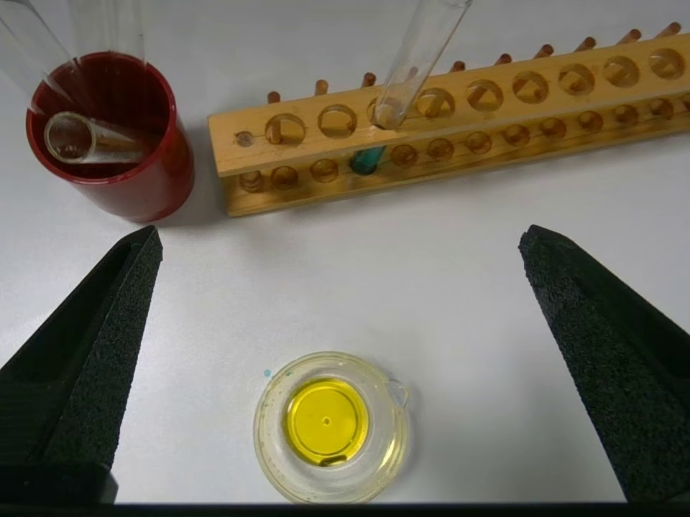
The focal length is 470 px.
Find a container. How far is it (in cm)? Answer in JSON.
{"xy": [330, 426], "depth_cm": 30.6}
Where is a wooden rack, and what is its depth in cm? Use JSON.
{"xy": [482, 122], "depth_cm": 26.5}
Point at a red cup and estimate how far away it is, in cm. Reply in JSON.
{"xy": [149, 182], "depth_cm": 26.7}
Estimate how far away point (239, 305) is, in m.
0.324
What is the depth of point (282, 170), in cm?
33.1
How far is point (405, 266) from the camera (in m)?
0.334
